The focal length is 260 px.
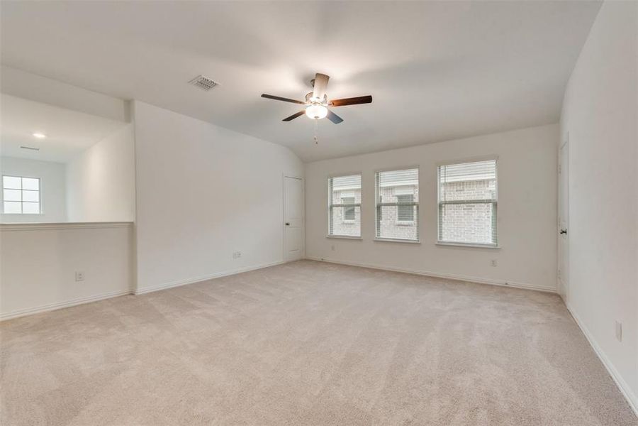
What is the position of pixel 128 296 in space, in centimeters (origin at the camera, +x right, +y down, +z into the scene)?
(-269, 118, 367)

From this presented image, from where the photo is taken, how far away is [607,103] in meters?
1.96

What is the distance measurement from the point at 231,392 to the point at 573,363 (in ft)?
8.27

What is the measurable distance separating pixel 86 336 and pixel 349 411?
2585 mm

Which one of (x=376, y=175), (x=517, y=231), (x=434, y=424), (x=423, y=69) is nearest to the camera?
(x=434, y=424)

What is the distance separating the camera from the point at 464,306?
10.6ft

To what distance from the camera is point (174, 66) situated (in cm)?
287

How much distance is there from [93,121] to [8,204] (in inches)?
194

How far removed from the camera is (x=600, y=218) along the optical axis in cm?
208

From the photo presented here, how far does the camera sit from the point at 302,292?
12.4 feet

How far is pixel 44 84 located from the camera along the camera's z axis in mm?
3096

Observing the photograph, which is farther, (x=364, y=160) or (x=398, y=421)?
(x=364, y=160)

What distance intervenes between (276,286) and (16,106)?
161 inches

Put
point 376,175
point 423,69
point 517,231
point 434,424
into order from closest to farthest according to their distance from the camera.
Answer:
1. point 434,424
2. point 423,69
3. point 517,231
4. point 376,175

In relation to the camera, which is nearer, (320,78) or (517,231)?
(320,78)

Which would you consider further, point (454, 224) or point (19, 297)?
point (454, 224)

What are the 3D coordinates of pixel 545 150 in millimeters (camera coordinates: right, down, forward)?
(3364, -921, 3855)

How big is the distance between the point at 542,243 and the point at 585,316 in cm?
171

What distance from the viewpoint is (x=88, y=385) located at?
69.0 inches

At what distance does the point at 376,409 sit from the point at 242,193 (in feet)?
14.4

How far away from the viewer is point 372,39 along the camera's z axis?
238cm

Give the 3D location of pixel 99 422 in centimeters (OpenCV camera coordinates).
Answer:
(-121, 115, 143)

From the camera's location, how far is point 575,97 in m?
2.77
